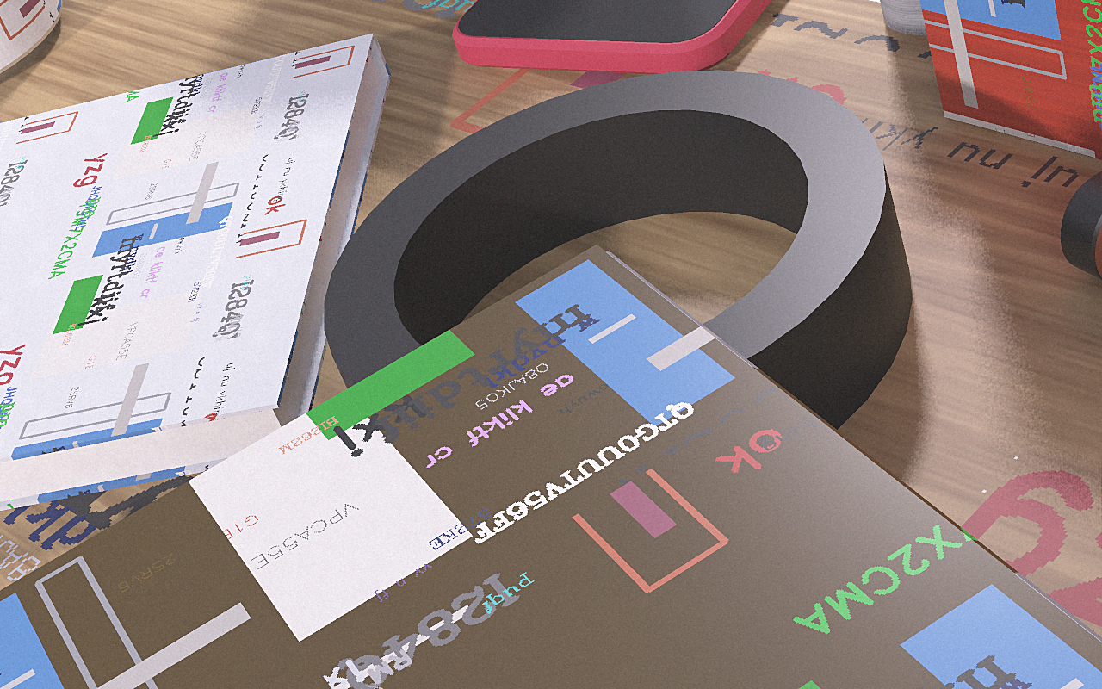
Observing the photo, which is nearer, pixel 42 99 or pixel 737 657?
pixel 737 657

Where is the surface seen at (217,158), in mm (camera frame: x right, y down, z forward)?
(-73, -41, 449)

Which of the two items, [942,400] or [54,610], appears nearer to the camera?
[54,610]

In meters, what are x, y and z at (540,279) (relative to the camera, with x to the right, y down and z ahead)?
(-0.002, -0.009, 0.292)

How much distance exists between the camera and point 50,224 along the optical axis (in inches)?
17.64

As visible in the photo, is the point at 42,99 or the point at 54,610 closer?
the point at 54,610

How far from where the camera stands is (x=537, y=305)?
0.29 metres

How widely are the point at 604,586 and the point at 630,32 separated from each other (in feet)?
0.76

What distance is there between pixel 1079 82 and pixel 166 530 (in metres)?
0.19

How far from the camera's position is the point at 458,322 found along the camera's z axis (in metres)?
0.39

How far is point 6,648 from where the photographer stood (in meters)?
0.26

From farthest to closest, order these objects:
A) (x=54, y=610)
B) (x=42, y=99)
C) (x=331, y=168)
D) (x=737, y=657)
(x=42, y=99) > (x=331, y=168) > (x=54, y=610) > (x=737, y=657)

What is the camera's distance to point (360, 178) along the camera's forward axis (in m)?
0.45

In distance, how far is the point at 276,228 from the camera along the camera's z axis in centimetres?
41.8

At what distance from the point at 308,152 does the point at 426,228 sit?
6.7cm

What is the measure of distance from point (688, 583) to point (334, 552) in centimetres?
4.9

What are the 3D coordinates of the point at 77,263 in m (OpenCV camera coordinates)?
(-0.100, -0.017, 0.431)

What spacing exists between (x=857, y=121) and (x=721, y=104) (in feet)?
0.10

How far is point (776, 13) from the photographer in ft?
1.48

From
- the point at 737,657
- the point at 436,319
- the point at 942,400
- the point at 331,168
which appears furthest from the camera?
the point at 331,168

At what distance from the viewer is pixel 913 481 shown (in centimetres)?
32.3

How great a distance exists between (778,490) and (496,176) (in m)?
0.16

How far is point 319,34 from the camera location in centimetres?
51.1
